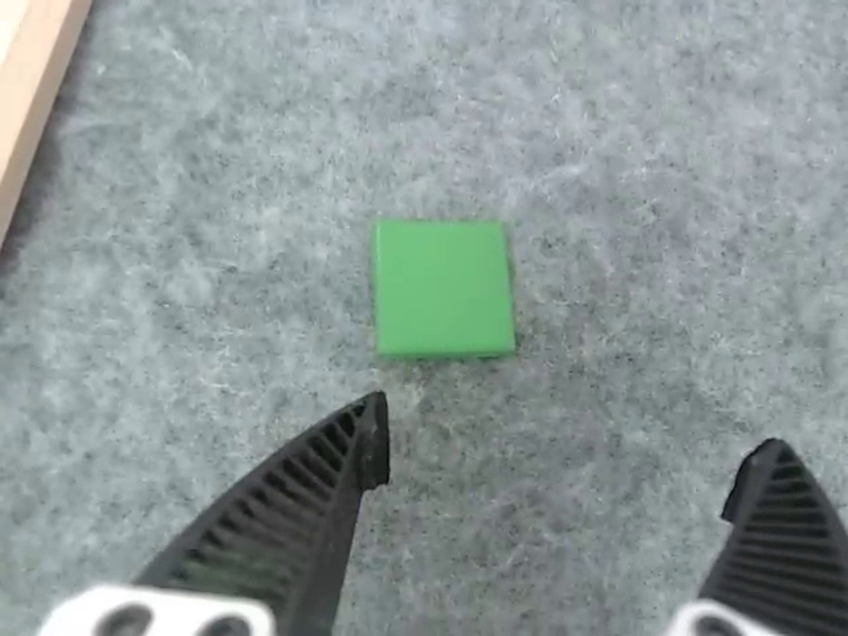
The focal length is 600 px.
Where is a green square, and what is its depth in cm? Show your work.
Location: (443, 288)
Endpoints: (374, 288), (510, 288)
Apparent span = 510 - 374 = 136 px
Actual span ≈ 3.7 cm
Depth = focal length × actual span / apparent span = 600 × 3.7 / 136 = 16.3 cm
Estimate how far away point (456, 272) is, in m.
0.160
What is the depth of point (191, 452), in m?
0.146
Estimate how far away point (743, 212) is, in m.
0.190
